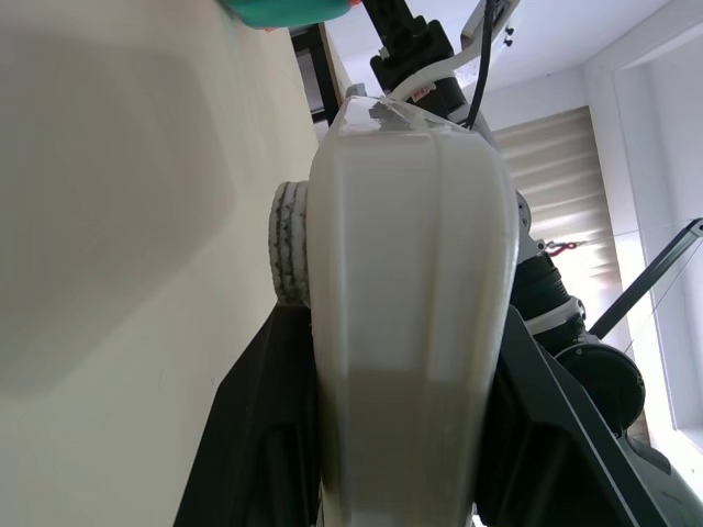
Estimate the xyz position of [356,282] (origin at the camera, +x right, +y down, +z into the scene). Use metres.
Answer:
(0.001, 0.002, 0.058)

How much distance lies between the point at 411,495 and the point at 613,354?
0.26 metres

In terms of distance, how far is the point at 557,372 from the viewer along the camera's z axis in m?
0.06

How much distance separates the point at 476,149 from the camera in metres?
0.06

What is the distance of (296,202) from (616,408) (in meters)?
0.29

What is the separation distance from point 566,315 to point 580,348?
0.076 ft

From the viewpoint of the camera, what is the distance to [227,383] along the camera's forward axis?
0.06 m

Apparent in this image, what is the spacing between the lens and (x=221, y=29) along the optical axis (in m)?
0.29

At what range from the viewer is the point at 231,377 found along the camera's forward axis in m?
0.06

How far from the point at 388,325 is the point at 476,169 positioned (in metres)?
0.02

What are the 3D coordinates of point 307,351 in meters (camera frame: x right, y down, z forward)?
(-0.007, 0.013, 0.065)

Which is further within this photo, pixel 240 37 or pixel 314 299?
pixel 240 37

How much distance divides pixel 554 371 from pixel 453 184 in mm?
32

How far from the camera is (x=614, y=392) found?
0.887ft

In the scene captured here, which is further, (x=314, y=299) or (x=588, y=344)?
(x=588, y=344)

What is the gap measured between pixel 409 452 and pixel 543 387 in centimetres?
2.1

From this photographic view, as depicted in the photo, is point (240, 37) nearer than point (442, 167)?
No

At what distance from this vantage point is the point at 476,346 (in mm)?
59

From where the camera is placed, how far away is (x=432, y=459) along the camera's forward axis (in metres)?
0.06

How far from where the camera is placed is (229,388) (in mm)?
61

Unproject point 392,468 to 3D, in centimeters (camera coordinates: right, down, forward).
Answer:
(0.6, 3.0, 6.4)
